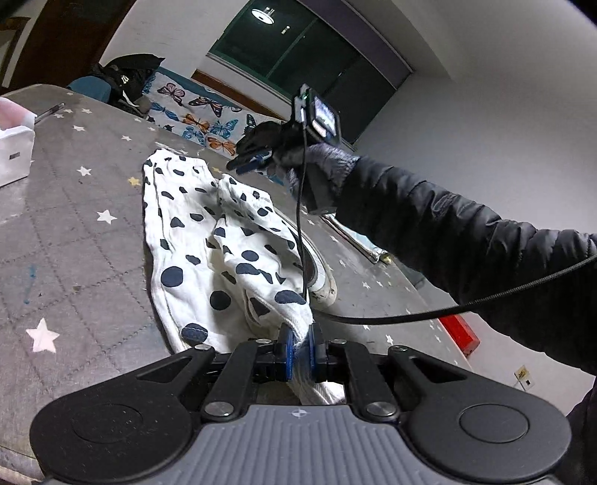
From the surface at x=346, y=124 to the surface at x=155, y=249 it is 3.37 m.
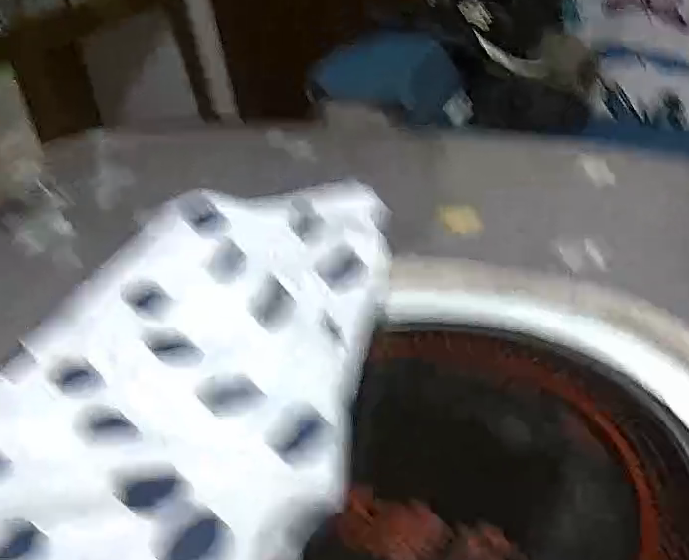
From the surface at x=675, y=199 to the surface at x=674, y=269 it is 0.09 m.
